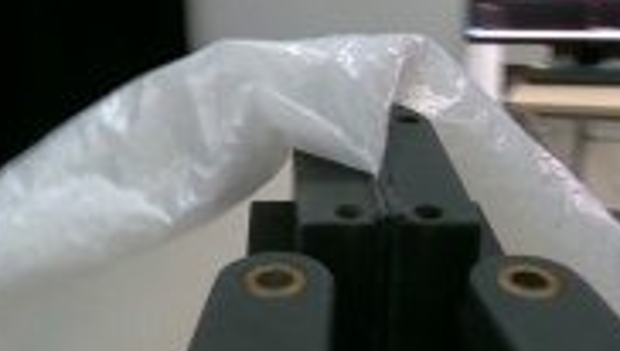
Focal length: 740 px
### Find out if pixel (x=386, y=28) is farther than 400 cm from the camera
Nope.

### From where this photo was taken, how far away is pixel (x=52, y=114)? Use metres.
~1.645 m.

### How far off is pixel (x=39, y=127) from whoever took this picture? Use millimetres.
~1618 mm.

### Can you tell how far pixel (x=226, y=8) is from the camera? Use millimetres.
~1994 mm.

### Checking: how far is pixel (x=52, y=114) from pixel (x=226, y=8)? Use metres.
~0.588 m.

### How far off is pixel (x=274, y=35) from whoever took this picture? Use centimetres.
~197.6 cm.

